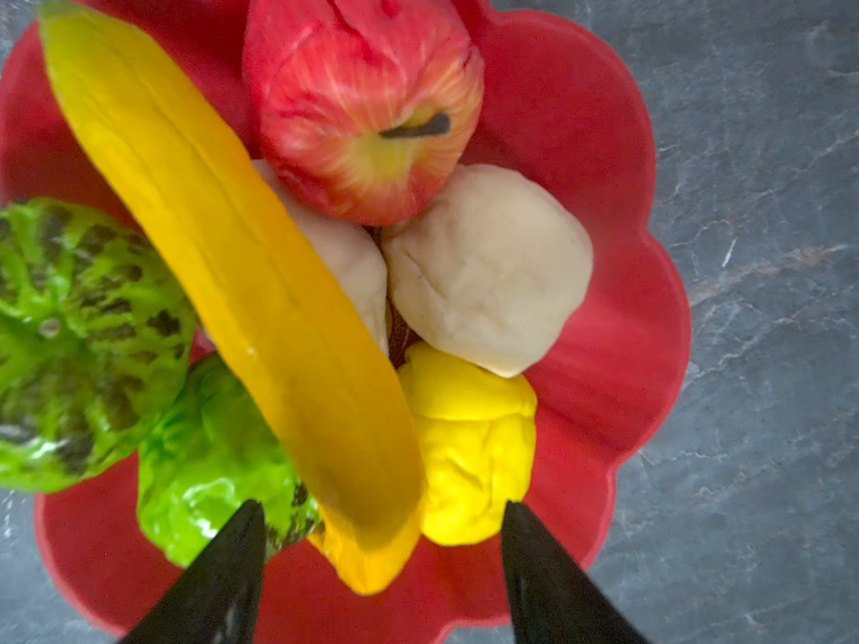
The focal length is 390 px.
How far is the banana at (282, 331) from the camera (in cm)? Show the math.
Real size ≈ 14.3 cm
Edges: (87, 7), (412, 548)
Apparent size = √((412 - 87)² + (548 - 7)²) = 631 px
Depth = focal length · real size / apparent size = 390 · 14.3 / 631 = 8.8 cm
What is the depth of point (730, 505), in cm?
22.7
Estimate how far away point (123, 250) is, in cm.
10.5
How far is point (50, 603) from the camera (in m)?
0.19
